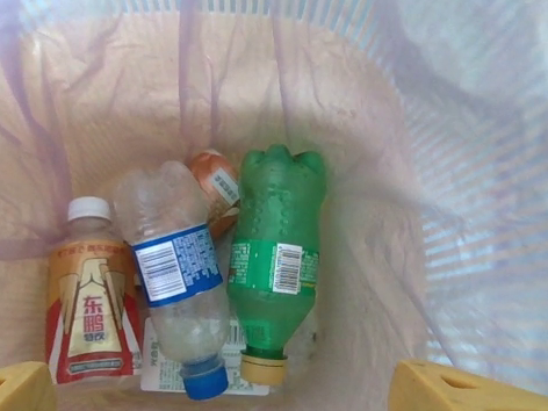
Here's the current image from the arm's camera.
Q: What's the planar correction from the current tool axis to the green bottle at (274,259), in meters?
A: Aligning the claw with the green bottle at (274,259) in the gripper's own frame takes 0.035 meters right and 0.085 meters down.
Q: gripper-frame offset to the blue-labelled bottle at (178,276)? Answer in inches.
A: You'd move 1.1 inches left, 3.6 inches down and 6.9 inches forward.
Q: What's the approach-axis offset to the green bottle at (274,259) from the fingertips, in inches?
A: Approx. 7.4 inches.
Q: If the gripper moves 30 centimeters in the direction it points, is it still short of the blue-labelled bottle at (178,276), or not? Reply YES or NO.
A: NO
